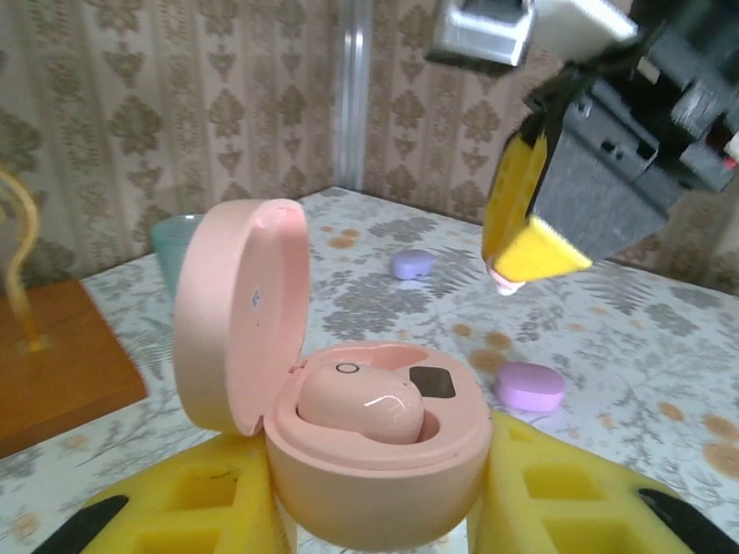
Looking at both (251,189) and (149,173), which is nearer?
(149,173)

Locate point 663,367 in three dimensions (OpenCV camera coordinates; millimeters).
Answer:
(295, 92, 454)

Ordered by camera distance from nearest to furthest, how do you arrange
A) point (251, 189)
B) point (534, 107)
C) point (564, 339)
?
point (534, 107)
point (564, 339)
point (251, 189)

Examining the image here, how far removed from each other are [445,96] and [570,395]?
0.561 meters

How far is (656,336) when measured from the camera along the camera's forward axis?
502 millimetres

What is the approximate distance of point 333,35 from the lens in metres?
0.790

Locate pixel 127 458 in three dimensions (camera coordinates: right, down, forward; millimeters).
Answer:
(-176, 129, 318)

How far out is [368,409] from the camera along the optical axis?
0.229 feet

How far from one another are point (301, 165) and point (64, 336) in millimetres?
517

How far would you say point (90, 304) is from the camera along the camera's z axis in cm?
45.7

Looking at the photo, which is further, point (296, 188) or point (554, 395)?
point (296, 188)

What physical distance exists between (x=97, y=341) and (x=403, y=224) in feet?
1.578

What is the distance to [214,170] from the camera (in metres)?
0.664

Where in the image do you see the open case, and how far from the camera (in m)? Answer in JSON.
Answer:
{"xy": [370, 463], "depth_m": 0.062}

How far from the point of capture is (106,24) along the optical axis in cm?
48.6

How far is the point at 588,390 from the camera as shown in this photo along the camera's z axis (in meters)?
0.416

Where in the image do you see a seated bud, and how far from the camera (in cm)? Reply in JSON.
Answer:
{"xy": [359, 409], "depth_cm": 7.0}

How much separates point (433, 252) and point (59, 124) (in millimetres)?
479

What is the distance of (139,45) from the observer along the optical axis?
1.710 feet
